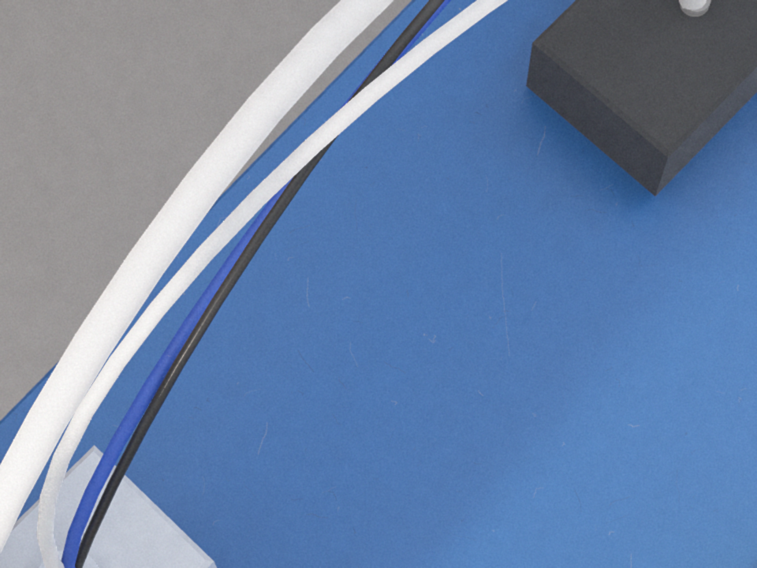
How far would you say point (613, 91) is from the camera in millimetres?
892

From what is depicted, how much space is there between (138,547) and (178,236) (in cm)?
20.2

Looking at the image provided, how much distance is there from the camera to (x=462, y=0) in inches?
37.88

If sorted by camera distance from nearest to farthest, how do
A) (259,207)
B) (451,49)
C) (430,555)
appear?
(259,207) → (430,555) → (451,49)

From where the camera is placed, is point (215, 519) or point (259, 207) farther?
point (215, 519)

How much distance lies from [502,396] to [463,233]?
0.077 m

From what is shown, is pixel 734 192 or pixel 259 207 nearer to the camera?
pixel 259 207

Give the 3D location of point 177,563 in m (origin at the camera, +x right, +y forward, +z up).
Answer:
(-0.075, 0.774, -0.105)

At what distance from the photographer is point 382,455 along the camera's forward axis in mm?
894

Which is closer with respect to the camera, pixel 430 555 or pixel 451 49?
pixel 430 555

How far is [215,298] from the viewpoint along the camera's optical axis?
2.274ft

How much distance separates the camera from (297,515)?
0.886 meters

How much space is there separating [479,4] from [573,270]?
0.270m

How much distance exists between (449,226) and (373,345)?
66mm

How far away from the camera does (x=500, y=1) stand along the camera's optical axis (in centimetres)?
67.3

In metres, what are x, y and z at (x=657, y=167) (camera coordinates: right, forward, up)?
(0.122, 0.901, 0.051)

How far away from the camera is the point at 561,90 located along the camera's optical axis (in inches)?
36.11

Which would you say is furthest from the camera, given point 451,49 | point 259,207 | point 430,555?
point 451,49

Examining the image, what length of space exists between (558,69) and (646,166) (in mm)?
58

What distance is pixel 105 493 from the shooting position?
737mm

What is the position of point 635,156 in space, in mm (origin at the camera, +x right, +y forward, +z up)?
(114, 911, 56)

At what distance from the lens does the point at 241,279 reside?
920mm

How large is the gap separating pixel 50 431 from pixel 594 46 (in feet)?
1.245
